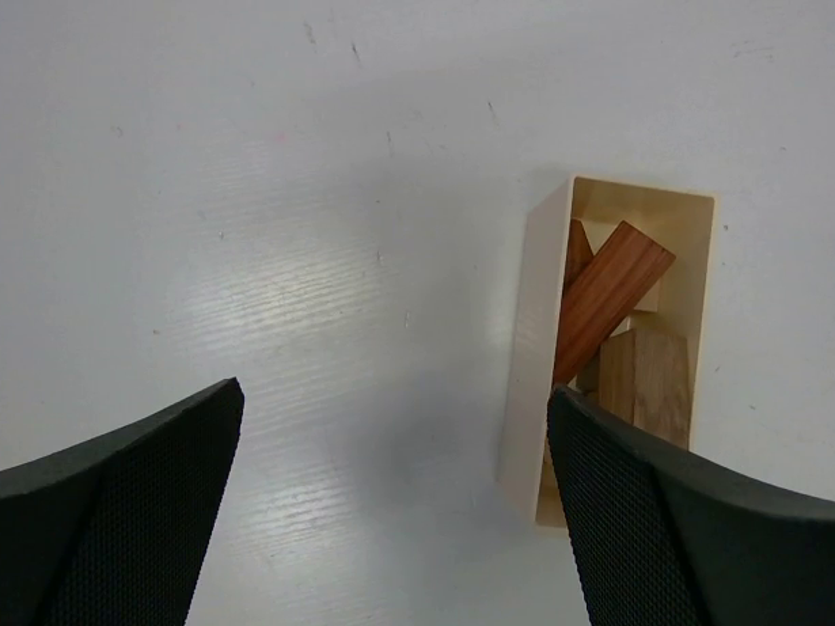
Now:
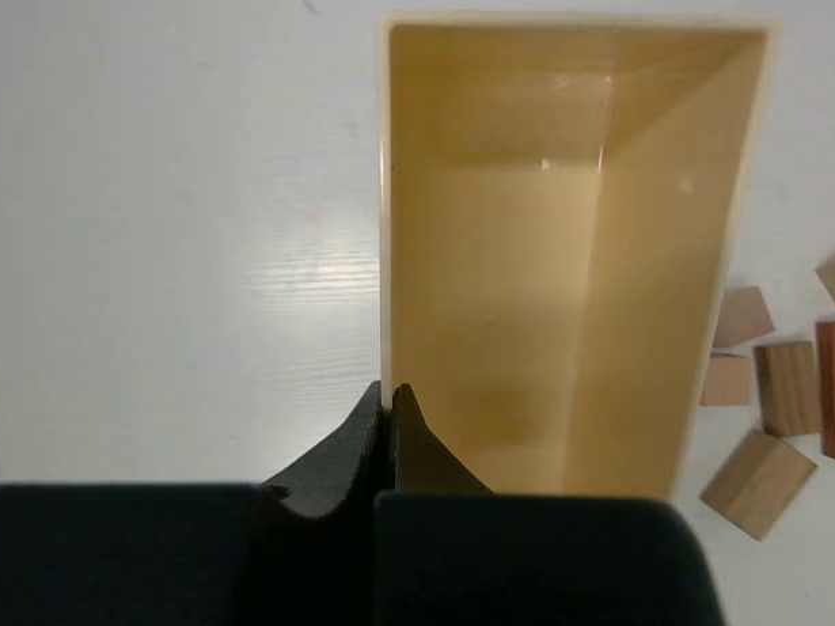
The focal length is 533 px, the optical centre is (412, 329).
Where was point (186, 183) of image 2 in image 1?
[125, 111]
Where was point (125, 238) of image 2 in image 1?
[54, 183]
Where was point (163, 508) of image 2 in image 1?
on the gripper
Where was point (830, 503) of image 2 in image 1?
out of view
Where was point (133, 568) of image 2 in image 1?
on the gripper
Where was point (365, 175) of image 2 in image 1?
[339, 80]
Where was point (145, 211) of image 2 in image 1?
[77, 148]
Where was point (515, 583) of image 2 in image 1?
on the gripper
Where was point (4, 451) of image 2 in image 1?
out of view
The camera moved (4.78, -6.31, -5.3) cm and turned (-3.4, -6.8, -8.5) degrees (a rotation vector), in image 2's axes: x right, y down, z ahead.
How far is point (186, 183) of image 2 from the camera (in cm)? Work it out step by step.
In image 1: (125, 111)
Lens distortion: small
Corrected for the turn = (125, 111) rotated by (3.4, 6.8, 8.5) degrees = (231, 51)
Parallax in y = 51 - 183 = -132 px
Pixels from centre = 51 - 329 = -278 px
Depth = (focal length * move down - pixels from centre * move ahead) / parallax = (533 * (-6.31) - (-278) * (-5.3)) / (-132) = (-3363.23 - 1473.4) / (-132) = -4836.63 / (-132) = 36.6 cm
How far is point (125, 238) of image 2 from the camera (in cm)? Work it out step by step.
In image 1: (54, 183)
Lens distortion: small
Corrected for the turn = (54, 183) rotated by (3.4, 6.8, 8.5) degrees = (159, 115)
Parallax in y = 115 - 238 = -123 px
Pixels from centre = 115 - 329 = -214 px
Depth = (focal length * move down - pixels from centre * move ahead) / parallax = (533 * (-6.31) - (-214) * (-5.3)) / (-123) = (-3363.23 - 1134.2) / (-123) = -4497.43 / (-123) = 36.6 cm
